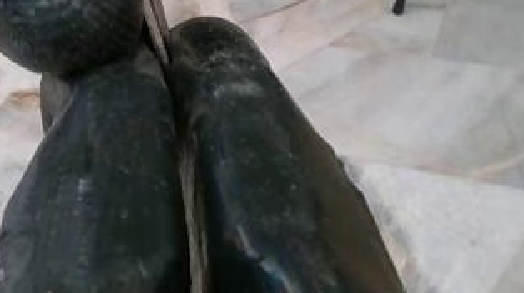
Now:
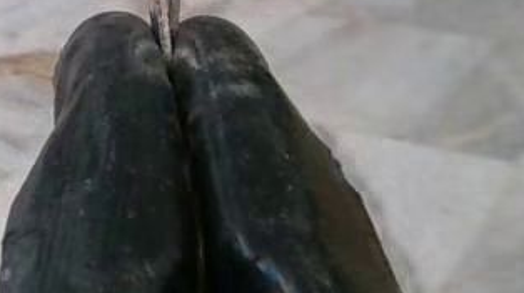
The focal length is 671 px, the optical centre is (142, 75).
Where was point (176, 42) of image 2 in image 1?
on the gripper
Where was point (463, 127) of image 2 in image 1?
[489, 157]
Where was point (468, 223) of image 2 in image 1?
[496, 255]
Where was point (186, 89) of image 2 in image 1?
on the gripper
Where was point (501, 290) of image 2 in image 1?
out of view
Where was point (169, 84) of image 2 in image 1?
on the gripper
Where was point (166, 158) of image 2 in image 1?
on the gripper
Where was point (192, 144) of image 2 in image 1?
on the gripper
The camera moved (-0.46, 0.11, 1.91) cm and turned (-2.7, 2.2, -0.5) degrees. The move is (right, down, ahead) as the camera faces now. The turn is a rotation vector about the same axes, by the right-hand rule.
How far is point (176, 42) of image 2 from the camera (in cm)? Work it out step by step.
Match in image 1: it moves with the camera, so can't triangulate
Depth by eye ≈ 8.9 cm
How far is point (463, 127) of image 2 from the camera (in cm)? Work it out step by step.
Match in image 1: (489, 157)
Lens distortion: small
With the camera's turn undone = (489, 157) rotated by (2.7, -2.2, 0.5) degrees = (455, 127)
Parallax in x = 455 - 463 = -8 px, too small to triangulate
Depth by eye ≈ 112.1 cm
